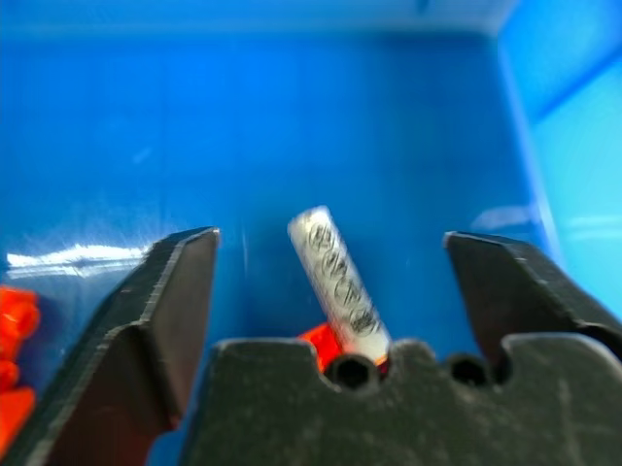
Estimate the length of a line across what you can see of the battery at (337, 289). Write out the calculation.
Physical size ~ 1.3 cm
Edge pixels: (319, 298), (359, 279)
Size in pixels = sqrt((359 - 319)**2 + (298 - 279)**2) = 44 px
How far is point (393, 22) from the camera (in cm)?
14.5
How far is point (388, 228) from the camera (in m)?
0.12
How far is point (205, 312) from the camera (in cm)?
9.0
